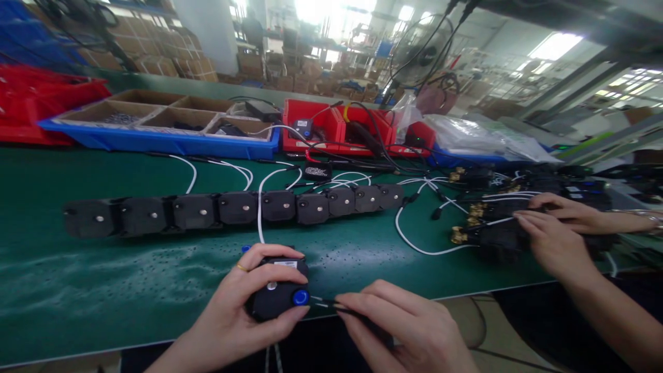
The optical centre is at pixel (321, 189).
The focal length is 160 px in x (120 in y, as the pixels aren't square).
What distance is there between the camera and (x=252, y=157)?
1.367ft

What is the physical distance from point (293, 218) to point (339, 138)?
326 mm

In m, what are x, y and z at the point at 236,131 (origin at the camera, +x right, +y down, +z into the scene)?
(-0.199, -0.181, 0.387)

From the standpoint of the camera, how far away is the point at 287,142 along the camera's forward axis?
1.417 ft

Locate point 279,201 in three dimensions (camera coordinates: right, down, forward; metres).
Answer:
(-0.066, 0.027, 0.261)

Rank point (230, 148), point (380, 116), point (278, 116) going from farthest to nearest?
point (380, 116), point (278, 116), point (230, 148)

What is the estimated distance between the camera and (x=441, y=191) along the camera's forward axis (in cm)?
43.9

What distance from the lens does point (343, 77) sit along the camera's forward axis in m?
3.69

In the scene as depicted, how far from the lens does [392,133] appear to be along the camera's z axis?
49.3 cm

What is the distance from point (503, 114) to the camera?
2.712 ft

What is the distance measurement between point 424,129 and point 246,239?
0.68 m

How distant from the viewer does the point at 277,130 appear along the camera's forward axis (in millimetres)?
423

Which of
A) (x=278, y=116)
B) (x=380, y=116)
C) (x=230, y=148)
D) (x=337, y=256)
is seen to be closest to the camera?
(x=337, y=256)

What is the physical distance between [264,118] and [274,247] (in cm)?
40.9

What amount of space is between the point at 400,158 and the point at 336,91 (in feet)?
13.52

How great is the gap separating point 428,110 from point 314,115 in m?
0.80

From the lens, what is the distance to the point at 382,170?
47.1 centimetres

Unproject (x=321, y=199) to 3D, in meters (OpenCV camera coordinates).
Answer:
(0.000, 0.024, 0.272)

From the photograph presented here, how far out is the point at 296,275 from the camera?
0.532 ft

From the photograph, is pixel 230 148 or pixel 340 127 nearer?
pixel 230 148

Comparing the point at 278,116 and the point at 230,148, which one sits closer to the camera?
the point at 230,148

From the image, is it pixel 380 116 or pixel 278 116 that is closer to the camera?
pixel 278 116

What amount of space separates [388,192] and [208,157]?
42.3cm
